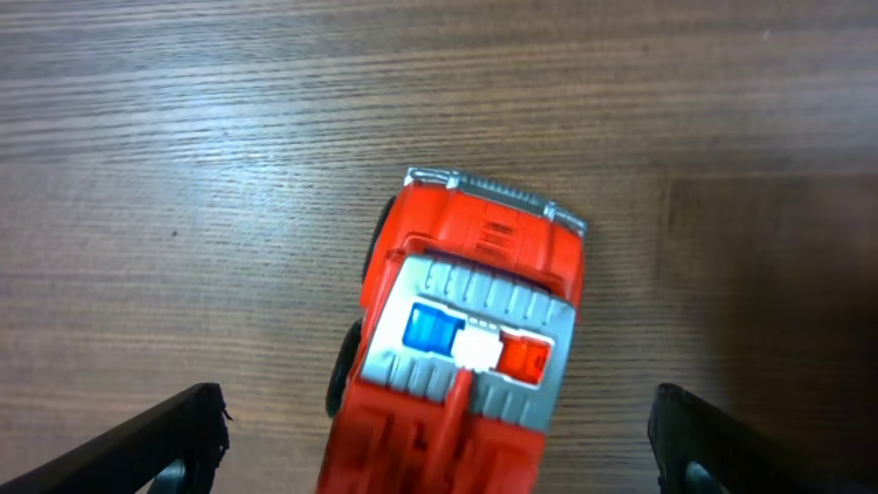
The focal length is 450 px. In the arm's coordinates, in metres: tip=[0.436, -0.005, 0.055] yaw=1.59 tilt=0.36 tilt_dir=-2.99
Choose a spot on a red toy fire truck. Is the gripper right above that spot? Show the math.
Red toy fire truck: pixel (443, 390)
Spot straight below the gripper: (435, 405)
Offset right in the image ~ 0.001 m
Offset up in the image ~ 0.005 m
Image right, in the arm's axes = (cos(yaw), sin(yaw)) = (cos(1.59), sin(1.59)) = (-0.019, 1.000)
Image up, in the arm's axes = (-sin(yaw), cos(yaw)) = (-1.000, -0.019)
Move = offset right * image right + offset up * image up = 0.001 * (-0.019, 1.000) + 0.005 * (-1.000, -0.019) = (-0.005, 0.001) m
Goal = tip + move = (0.436, -0.005) + (-0.005, 0.001) = (0.431, -0.004) m
Length of the move = sqrt((-0.005)**2 + 0.001**2) = 0.005 m
Lined up (within 0.02 m)? 0.005 < 0.02, so yes
